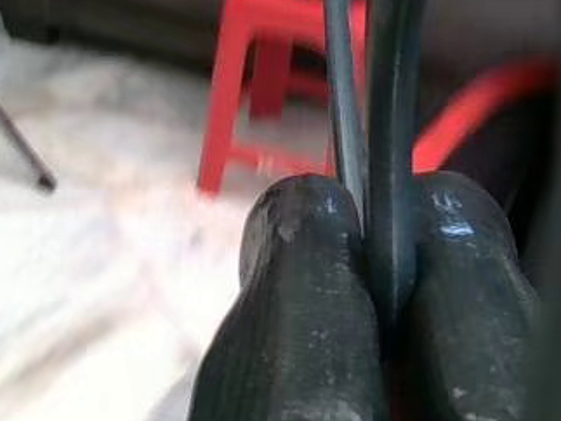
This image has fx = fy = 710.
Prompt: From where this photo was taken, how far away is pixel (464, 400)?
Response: I'd say 75 millimetres.

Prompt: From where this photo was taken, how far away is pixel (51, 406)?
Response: I'd say 990 millimetres.

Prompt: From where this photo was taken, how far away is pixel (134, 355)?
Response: I'd say 1057 millimetres.

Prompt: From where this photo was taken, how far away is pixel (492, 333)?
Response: I'd say 71 millimetres.

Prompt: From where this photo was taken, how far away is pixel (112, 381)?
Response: I'd say 1023 millimetres.

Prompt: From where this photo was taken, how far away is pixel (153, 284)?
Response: I'd say 1163 millimetres.

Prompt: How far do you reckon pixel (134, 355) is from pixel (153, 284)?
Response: About 141 millimetres.

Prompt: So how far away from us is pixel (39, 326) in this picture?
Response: Around 1085 millimetres.

